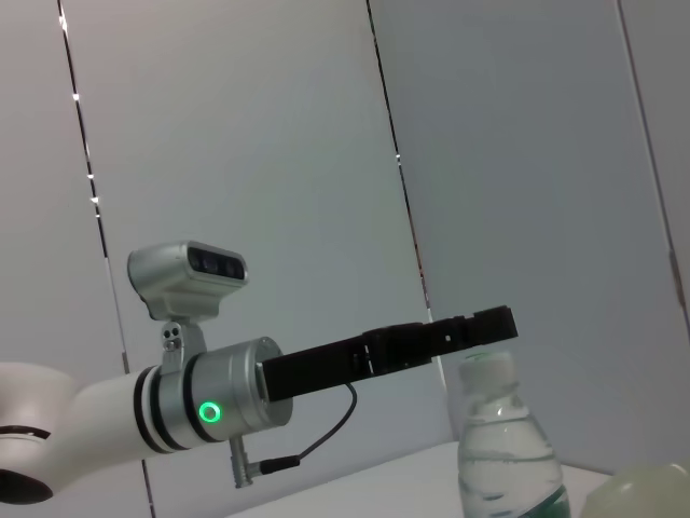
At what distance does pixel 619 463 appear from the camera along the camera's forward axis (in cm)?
65.3

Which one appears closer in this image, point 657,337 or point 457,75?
point 657,337

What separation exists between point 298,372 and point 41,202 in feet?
1.658

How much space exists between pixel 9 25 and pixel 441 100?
50.9 cm

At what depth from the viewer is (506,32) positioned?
0.691 m

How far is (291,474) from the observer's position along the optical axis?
0.820 metres

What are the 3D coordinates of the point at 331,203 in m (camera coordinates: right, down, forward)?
(-0.027, -0.077, 0.878)

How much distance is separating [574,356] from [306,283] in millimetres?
344

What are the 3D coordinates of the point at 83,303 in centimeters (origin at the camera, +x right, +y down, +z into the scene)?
(-30.4, 4.9, 74.4)

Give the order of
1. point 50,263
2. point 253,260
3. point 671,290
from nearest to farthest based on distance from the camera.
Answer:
1. point 671,290
2. point 50,263
3. point 253,260

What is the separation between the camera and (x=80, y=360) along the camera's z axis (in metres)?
0.736

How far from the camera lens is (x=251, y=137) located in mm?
845

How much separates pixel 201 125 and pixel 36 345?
1.055 ft

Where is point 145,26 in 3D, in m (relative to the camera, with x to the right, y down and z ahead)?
(-0.254, -0.287, 0.808)

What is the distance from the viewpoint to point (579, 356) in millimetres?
675

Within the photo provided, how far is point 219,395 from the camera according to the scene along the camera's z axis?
0.368 meters

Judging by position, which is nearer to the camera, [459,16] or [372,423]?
[459,16]

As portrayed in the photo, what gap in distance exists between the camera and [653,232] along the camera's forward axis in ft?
1.871

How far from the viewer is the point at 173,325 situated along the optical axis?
39.6cm

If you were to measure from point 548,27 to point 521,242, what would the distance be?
223 millimetres

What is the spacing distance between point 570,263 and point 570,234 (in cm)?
3.0

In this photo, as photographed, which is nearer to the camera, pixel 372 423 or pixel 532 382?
pixel 532 382

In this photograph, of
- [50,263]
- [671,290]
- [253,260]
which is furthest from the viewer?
[253,260]
